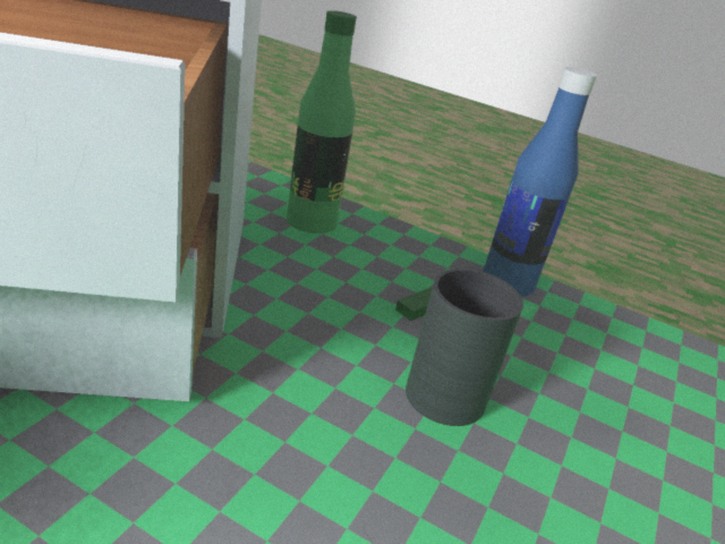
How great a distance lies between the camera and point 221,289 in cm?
50.5

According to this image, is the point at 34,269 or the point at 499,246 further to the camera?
the point at 499,246

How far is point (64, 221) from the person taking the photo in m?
0.296

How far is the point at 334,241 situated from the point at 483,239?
2.177 metres

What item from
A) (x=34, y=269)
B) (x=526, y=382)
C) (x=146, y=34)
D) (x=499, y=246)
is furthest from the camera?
(x=499, y=246)

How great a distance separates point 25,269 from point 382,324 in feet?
1.108

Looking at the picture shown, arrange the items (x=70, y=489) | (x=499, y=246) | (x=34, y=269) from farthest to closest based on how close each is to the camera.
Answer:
1. (x=499, y=246)
2. (x=70, y=489)
3. (x=34, y=269)

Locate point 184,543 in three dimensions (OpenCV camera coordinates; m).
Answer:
(-0.104, 0.158, 0.367)

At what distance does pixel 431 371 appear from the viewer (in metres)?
0.473

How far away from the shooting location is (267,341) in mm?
537

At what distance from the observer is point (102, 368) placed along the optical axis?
0.427 m

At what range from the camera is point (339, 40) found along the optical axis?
2.037ft

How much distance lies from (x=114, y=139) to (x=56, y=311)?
17.1 centimetres

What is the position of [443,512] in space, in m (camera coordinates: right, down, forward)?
(0.054, 0.159, 0.417)

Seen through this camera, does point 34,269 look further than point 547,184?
No

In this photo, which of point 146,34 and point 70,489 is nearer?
point 70,489

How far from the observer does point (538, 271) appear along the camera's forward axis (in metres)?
0.665

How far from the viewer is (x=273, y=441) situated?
1.458 ft

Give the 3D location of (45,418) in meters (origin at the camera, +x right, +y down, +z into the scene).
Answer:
(-0.215, 0.099, 0.427)

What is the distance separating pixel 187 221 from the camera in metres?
0.352

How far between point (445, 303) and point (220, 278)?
181mm

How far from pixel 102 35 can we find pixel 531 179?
0.394 metres

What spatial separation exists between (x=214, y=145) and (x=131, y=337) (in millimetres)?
147
